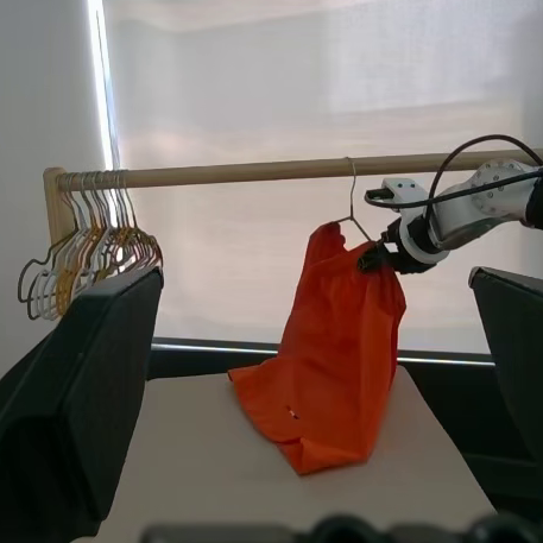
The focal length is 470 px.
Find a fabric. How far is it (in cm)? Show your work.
Location: (315, 399)
Opposite edges: (279, 447), (386, 267)
Apparent size = √((386 - 279)² + (447 - 267)²) = 209 px
Actual size ≈ 25.5 cm
Distance = focal length × actual size / apparent size = 470 × 25.5 / 209 = 57.3 cm
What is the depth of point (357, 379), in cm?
60.2
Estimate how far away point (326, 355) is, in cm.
67.6
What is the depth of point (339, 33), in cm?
87.9
